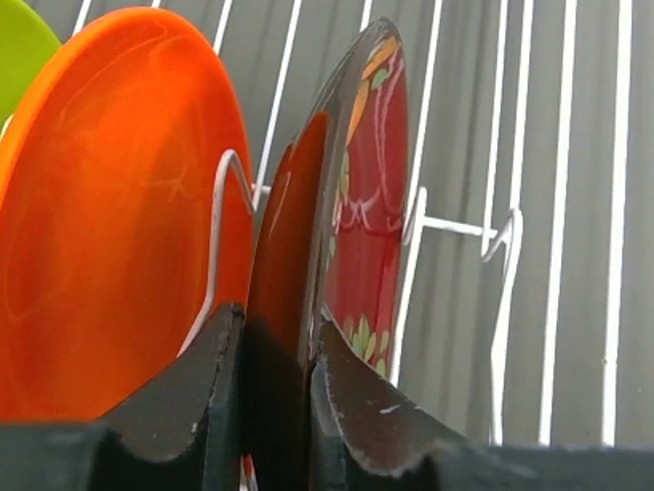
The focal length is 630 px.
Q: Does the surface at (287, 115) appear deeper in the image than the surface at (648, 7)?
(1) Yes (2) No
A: 2
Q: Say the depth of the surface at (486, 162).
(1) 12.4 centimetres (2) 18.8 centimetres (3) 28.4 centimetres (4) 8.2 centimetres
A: 3
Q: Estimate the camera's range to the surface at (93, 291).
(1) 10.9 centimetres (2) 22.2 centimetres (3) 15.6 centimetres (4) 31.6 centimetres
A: 3
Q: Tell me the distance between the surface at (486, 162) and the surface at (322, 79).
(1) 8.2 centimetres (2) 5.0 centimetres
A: 1
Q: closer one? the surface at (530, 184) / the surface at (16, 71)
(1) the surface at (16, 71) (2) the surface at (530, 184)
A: 1
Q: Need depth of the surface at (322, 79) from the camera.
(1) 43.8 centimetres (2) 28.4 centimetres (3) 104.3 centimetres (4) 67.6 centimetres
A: 2
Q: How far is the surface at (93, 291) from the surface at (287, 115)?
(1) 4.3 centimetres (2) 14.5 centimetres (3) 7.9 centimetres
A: 2
